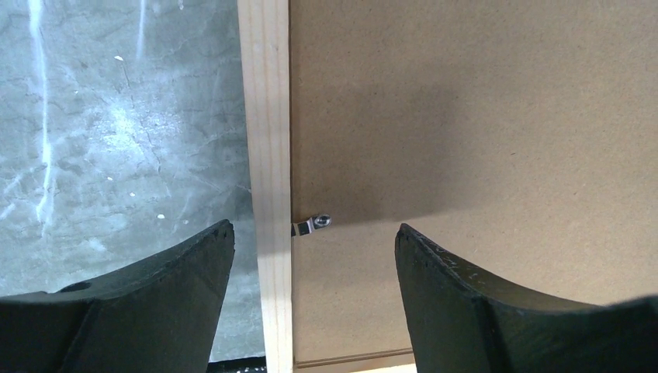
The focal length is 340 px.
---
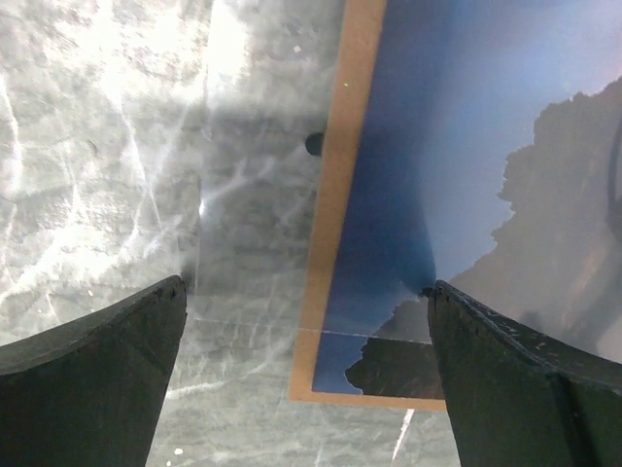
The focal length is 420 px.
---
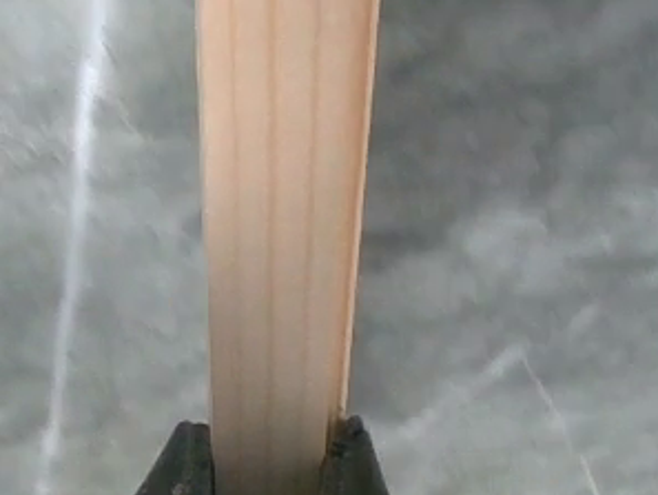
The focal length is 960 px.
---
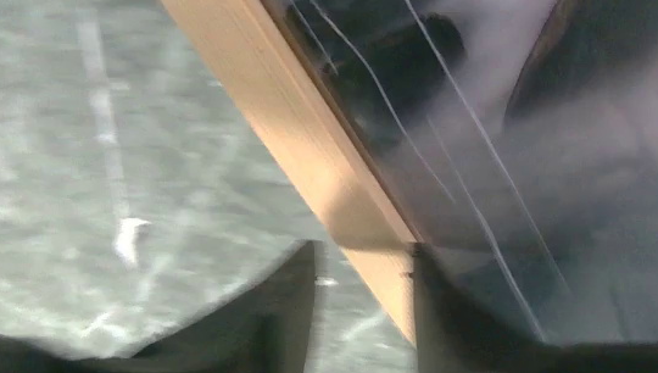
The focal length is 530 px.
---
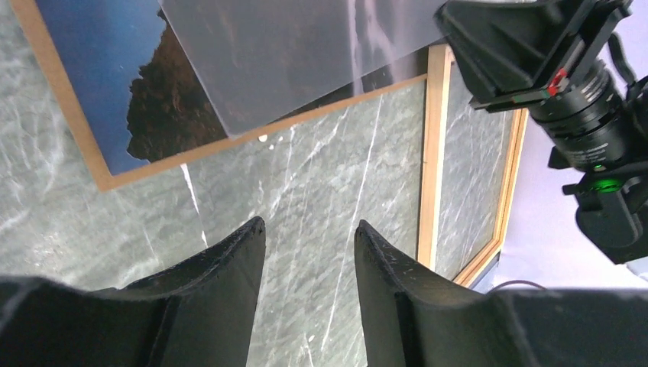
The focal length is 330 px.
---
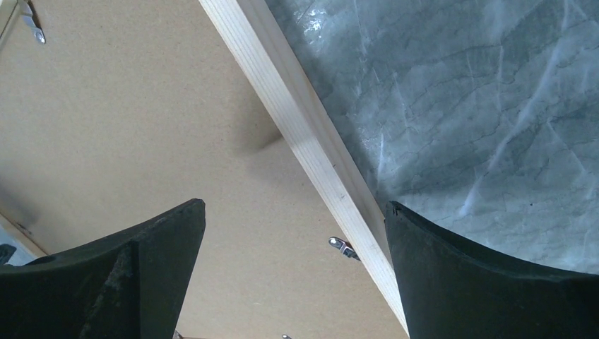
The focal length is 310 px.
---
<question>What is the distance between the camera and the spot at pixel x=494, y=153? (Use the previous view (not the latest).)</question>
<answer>around 0.598 m</answer>
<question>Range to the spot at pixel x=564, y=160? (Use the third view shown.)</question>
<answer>around 0.160 m</answer>
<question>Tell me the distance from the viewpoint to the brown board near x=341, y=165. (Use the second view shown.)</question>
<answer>around 0.131 m</answer>
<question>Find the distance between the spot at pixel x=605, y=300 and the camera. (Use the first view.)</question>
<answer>around 0.253 m</answer>
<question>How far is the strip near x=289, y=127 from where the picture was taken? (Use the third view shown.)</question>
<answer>around 0.105 m</answer>
